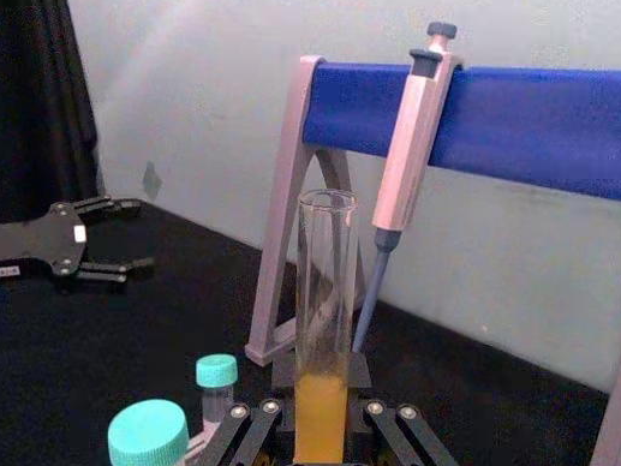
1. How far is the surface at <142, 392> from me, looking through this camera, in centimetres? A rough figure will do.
Looks like 40 centimetres.
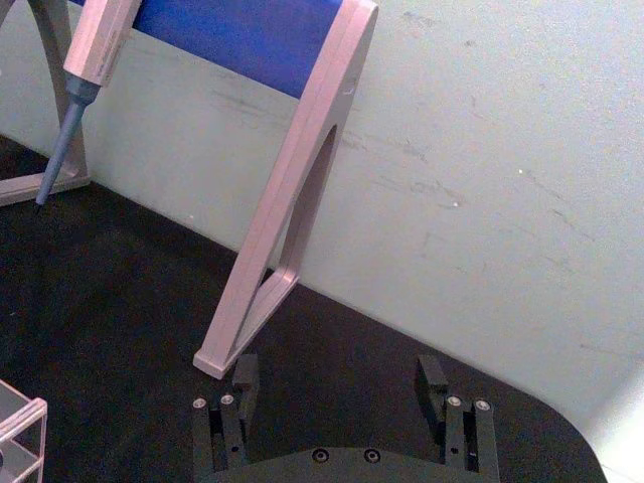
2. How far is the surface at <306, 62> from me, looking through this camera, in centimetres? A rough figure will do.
Looks like 25 centimetres.
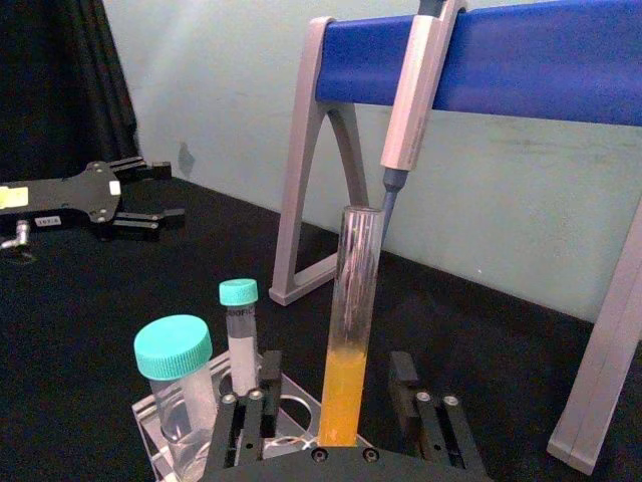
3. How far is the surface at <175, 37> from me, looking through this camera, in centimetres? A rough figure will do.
Looks like 69 centimetres.
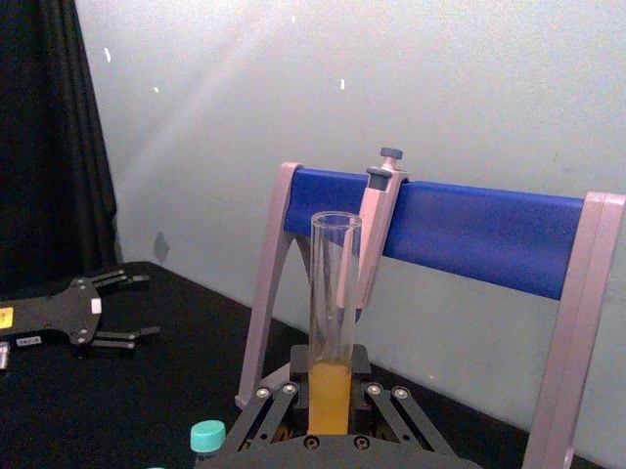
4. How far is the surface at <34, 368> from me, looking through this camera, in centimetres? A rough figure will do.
Looks like 49 centimetres.
